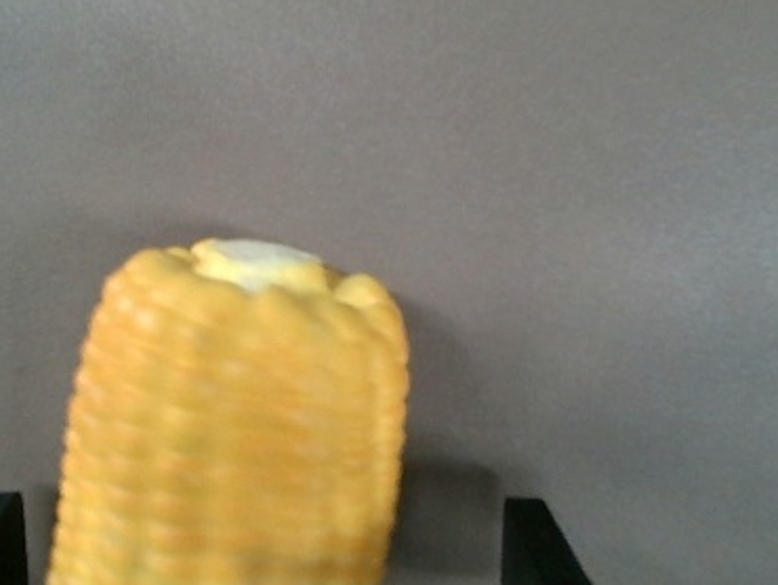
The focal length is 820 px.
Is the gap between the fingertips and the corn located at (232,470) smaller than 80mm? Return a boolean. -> True
